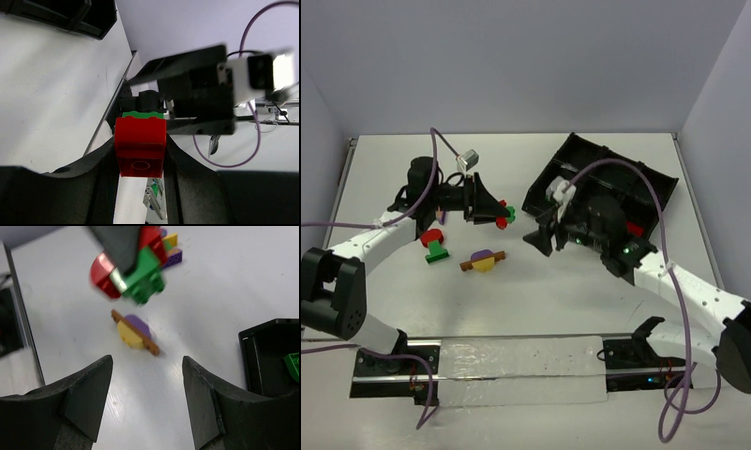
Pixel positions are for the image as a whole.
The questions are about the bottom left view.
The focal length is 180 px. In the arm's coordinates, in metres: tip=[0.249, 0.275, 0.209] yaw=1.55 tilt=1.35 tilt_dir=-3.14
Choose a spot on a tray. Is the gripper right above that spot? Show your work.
Tray: pixel (261, 331)
Where the gripper would land: (162, 398)
Error right in the image ≈ 0.167 m
Error up in the image ≈ 0.093 m
Image right, in the arm's axes = (cos(yaw), sin(yaw)) = (cos(1.55), sin(1.55)) = (0.021, 1.000)
Image up, in the arm's axes = (-sin(yaw), cos(yaw)) = (-1.000, 0.021)
Move = error right × image right + error up × image up = 0.167 × (0.021, 1.000) + 0.093 × (-1.000, 0.021) = (-0.089, 0.169) m
Goal = tip + move = (0.249, 0.275) + (-0.089, 0.169) = (0.160, 0.444) m
Length of the move = √((-0.089)² + 0.169²) = 0.191 m
Lined up (within 0.02 m)? 0.191 ≥ 0.02, so no
